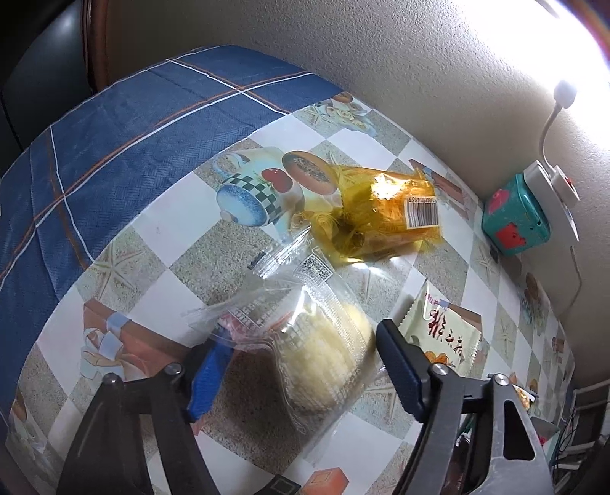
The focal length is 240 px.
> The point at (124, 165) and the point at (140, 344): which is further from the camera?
The point at (124, 165).
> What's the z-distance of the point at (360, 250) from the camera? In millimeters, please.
~170 mm.
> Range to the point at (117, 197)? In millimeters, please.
~131 mm.
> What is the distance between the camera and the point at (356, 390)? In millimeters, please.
~99 mm.
